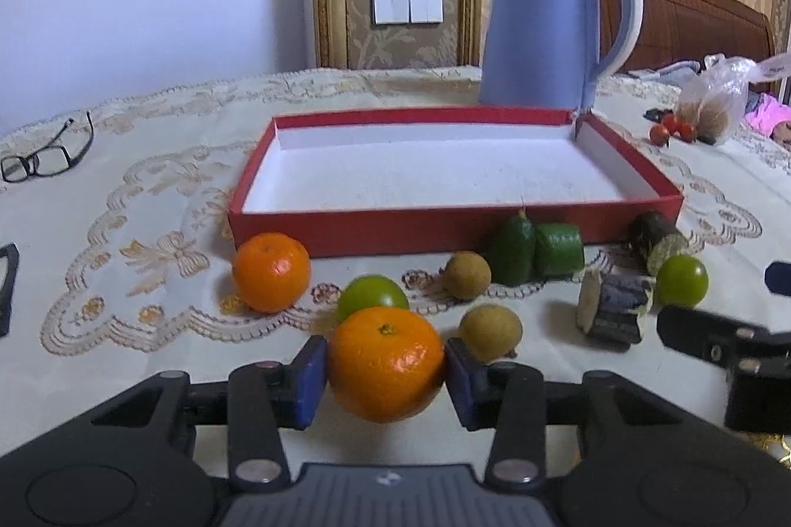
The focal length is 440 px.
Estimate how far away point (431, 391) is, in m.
0.13
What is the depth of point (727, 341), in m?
0.12
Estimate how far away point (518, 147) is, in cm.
41.1
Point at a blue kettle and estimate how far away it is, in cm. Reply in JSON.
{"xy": [547, 20], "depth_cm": 42.7}
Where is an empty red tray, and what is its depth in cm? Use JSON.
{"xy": [436, 226], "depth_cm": 25.6}
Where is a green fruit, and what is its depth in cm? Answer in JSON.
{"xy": [372, 295], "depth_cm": 20.1}
